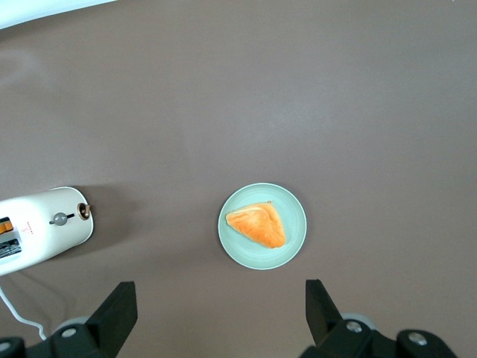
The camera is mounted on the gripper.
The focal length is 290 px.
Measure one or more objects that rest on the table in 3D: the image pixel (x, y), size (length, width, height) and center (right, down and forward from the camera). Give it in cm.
light green plate: [250, 254], [19.6, 19.4, 2.0], [5.4, 10.8, 66.0] cm

